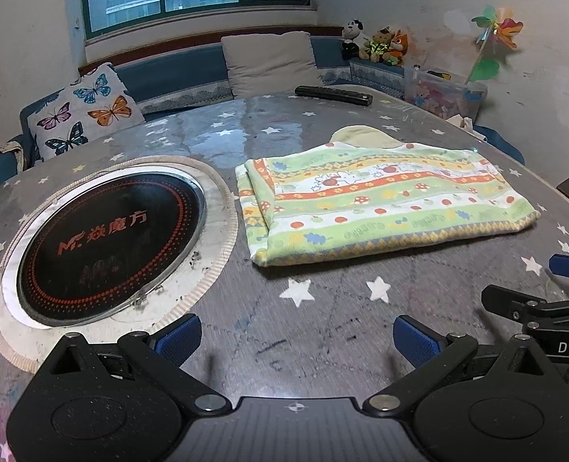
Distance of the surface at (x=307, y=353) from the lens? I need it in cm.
~17.1 centimeters.
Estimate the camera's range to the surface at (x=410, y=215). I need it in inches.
~9.1 inches.
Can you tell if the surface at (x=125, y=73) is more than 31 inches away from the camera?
Yes.
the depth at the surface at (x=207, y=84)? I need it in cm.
~168.1 centimeters.
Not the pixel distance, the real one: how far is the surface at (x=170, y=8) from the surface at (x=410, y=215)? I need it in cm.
~277.1 centimeters.
